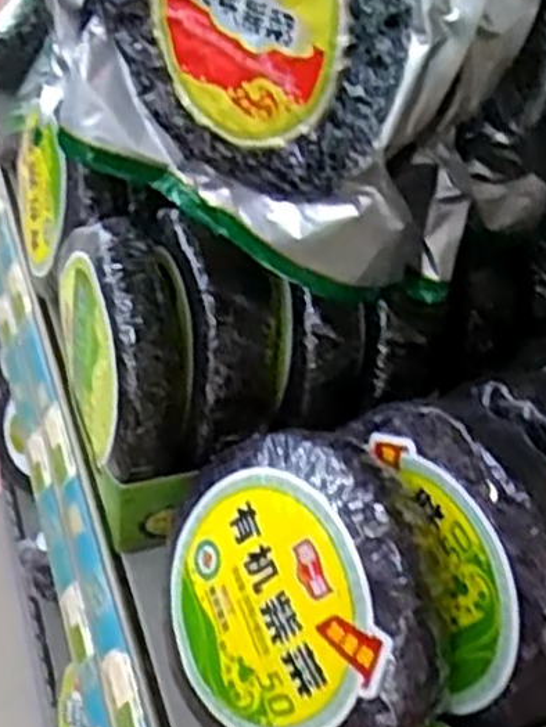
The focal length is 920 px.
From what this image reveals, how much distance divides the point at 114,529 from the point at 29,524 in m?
0.596

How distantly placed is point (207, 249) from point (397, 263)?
163mm

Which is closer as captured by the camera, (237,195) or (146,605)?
(237,195)

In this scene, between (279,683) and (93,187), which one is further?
(93,187)

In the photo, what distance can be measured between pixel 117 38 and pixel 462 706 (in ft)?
1.460

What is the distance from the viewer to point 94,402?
65.0 centimetres

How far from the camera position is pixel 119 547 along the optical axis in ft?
2.260

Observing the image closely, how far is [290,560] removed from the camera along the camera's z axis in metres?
0.545

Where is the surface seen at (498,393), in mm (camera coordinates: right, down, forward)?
(143, 19, 595)

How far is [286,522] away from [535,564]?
5.53 inches

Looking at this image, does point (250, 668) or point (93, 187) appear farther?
point (93, 187)

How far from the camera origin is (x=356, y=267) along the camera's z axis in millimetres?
524

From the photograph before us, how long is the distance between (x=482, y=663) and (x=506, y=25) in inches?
13.72

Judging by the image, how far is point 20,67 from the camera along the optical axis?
1.051 meters

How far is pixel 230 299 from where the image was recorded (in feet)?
2.031

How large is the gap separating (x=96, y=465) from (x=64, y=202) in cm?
22.9

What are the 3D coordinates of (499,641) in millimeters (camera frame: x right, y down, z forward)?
(126, 155, 531)

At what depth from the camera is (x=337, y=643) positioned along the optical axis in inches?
20.40

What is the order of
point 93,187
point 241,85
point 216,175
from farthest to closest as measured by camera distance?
point 93,187 > point 216,175 > point 241,85

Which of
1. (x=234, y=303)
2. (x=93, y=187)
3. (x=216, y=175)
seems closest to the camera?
(x=216, y=175)

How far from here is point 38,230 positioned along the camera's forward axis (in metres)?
0.815

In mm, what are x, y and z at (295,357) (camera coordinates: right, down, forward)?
(16, -4, 641)

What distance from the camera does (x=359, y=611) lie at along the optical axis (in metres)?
0.514
